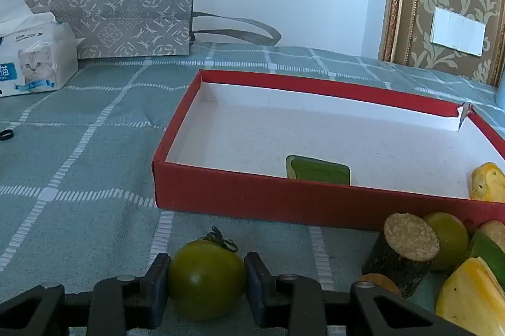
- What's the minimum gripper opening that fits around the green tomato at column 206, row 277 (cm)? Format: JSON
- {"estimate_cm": 3.2}
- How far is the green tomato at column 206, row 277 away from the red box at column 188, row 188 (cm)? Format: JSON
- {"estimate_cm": 7.9}
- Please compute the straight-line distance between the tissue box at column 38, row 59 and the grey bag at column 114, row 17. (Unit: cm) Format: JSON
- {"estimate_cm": 15.6}
